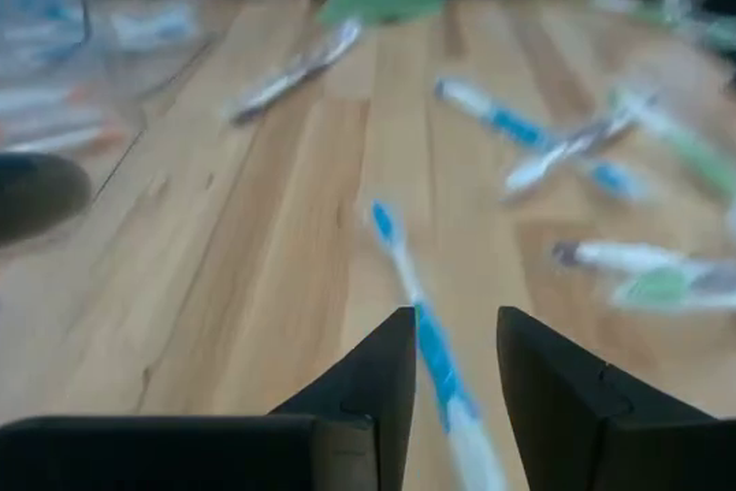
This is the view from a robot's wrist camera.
From the wrist cam's point of view, where is the blue handle near (x=434, y=349) relative to the gripper's aim, horizontally and vertically in cm? No need to be exact.
left by 1 and down by 5

depth of the blue handle near (x=434, y=349)
Use cm. No need to be exact. Digits only.
19

